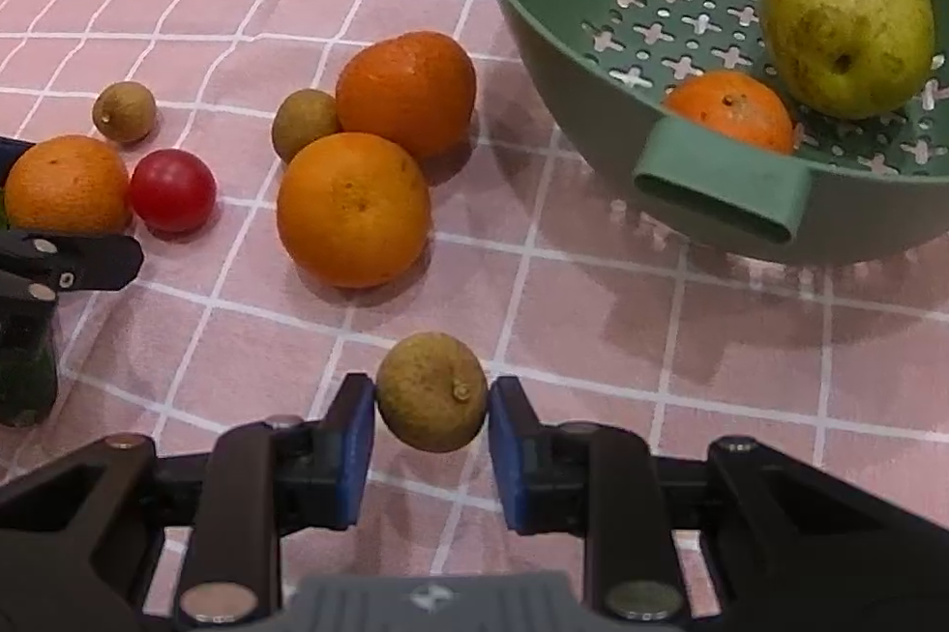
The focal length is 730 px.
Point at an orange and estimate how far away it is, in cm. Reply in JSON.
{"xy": [730, 108], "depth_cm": 19.0}
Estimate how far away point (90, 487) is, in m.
0.08
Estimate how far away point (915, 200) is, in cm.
12.6
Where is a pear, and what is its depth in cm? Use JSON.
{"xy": [846, 31], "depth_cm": 18.6}
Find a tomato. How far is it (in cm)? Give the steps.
Pixel: (171, 190)
Opposite edges: (172, 149), (172, 238)
Span in pixels = 238 - 149 = 89 px
Real span: about 3.0 cm
Distance = focal length * real span / span in pixels = 730 * 3.0 / 89 = 24.6 cm
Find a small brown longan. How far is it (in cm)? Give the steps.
Pixel: (432, 393)
Opposite edges: (431, 331), (431, 453)
Span in pixels = 453 - 331 = 122 px
Real span: about 2.4 cm
Distance = focal length * real span / span in pixels = 730 * 2.4 / 122 = 14.4 cm
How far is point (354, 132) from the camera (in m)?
0.21
